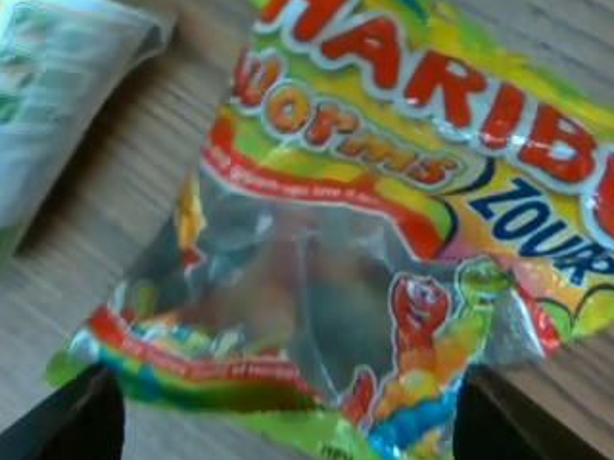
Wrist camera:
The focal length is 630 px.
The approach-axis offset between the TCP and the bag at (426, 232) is 63 millimeters.
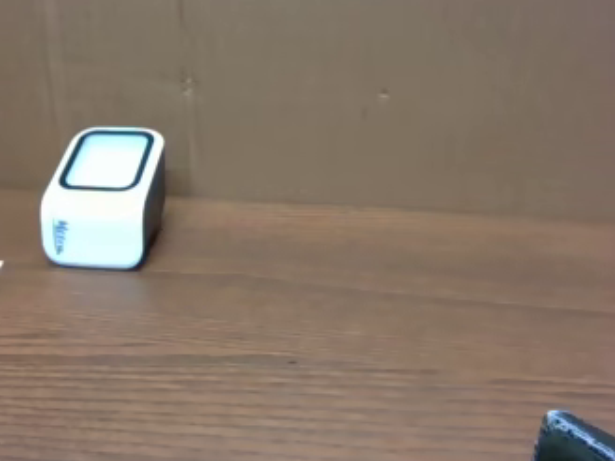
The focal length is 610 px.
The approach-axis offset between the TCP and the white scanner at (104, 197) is 397 millimeters.
